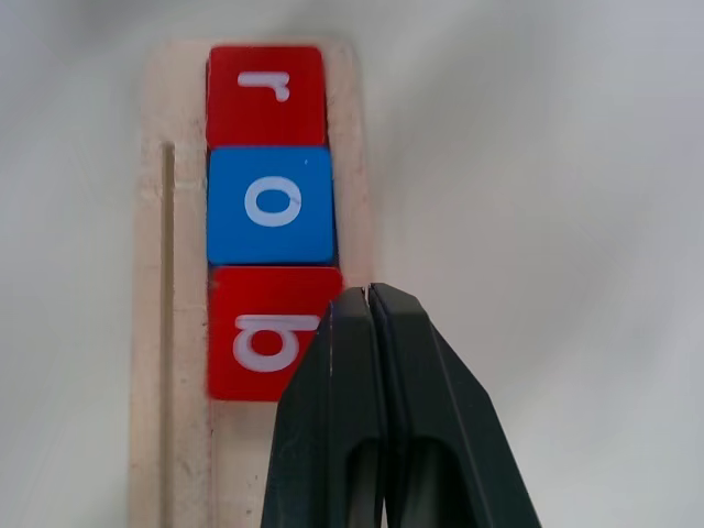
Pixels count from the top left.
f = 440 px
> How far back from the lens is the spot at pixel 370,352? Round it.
Close to 0.07 meters.
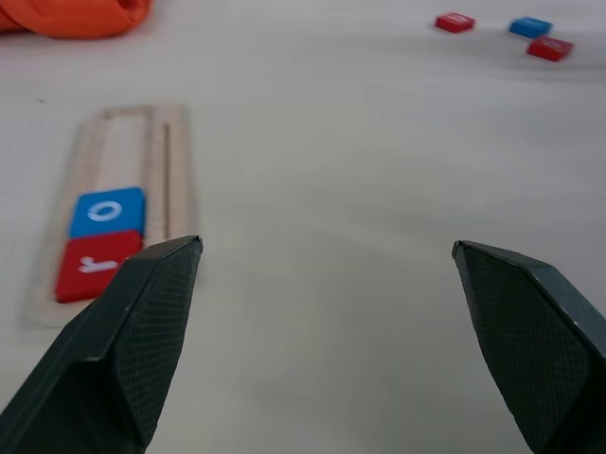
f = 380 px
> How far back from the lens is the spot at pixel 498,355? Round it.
Close to 0.08 meters.
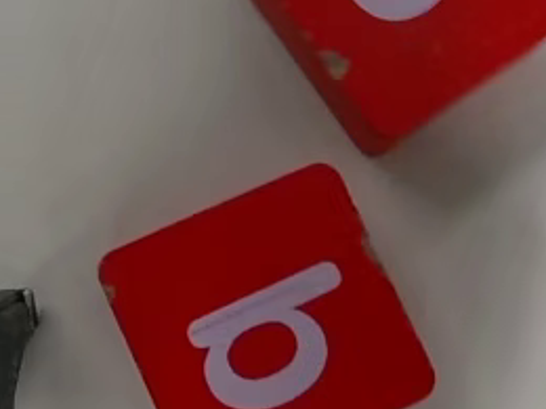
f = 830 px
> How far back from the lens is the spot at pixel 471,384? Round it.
Close to 0.11 meters.
